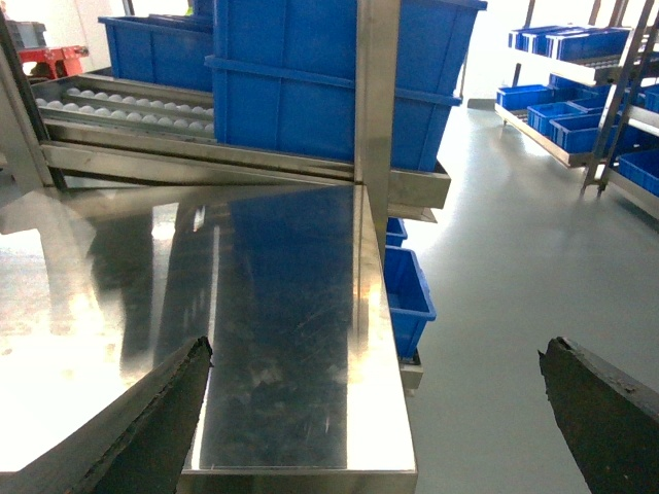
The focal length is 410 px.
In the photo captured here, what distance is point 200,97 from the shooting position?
3.774 ft

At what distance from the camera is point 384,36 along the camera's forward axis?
638mm

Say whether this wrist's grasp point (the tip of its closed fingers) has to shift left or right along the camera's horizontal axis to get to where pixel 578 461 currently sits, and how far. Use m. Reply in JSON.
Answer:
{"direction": "right", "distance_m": 0.044}

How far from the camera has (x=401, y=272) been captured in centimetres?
140.1

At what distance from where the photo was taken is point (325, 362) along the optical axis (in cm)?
37.3

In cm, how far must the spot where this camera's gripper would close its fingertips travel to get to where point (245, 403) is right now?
26.3

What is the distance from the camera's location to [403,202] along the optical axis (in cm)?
84.4

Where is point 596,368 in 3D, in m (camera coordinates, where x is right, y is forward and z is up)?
(0.055, 0.086, -0.024)

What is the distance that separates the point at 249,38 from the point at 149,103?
1.643 feet

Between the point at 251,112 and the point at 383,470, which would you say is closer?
the point at 383,470

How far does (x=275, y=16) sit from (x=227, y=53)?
0.362 feet

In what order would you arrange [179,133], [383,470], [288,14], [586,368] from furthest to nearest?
[179,133], [288,14], [383,470], [586,368]

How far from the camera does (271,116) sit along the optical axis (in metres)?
0.802

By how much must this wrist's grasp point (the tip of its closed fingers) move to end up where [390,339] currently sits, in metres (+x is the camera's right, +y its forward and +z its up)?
(0.044, 0.300, -0.060)

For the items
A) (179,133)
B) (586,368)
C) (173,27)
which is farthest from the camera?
(173,27)

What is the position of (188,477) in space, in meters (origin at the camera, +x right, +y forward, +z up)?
(-0.102, 0.283, -0.155)

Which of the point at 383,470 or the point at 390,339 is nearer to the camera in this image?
the point at 383,470

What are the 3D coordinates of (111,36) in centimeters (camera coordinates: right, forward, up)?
(-60.8, 110.6, 59.2)

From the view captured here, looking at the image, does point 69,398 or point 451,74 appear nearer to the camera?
point 69,398

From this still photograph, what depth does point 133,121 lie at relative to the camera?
0.946m

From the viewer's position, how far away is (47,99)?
1.011m

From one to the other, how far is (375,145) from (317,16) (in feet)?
0.797

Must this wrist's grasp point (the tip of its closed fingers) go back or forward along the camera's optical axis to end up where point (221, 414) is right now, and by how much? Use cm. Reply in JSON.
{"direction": "forward", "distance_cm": 22.1}

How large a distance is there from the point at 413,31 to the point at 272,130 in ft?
1.033

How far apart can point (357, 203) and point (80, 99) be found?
835mm

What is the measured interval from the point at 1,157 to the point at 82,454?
3.177ft

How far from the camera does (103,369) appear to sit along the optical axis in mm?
362
